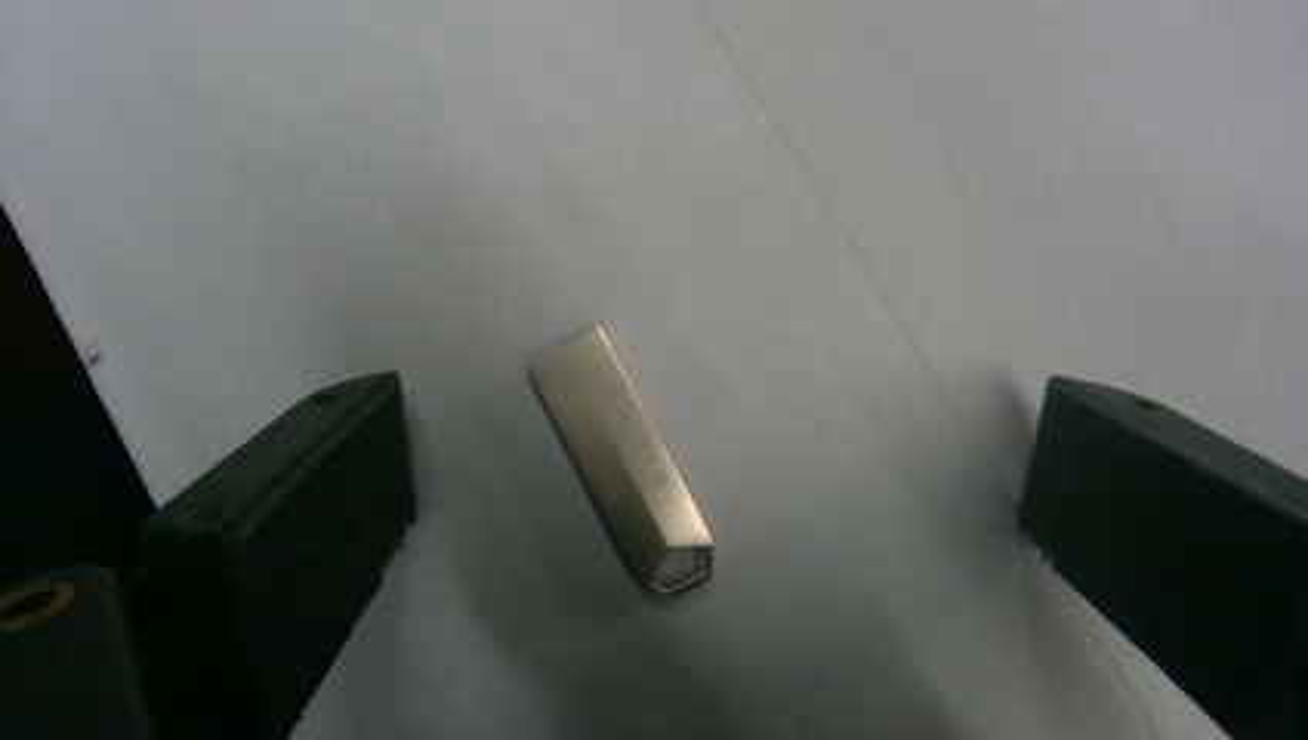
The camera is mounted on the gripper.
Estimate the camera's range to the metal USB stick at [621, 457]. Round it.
around 10 centimeters

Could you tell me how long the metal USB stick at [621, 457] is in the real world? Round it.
around 4 centimeters

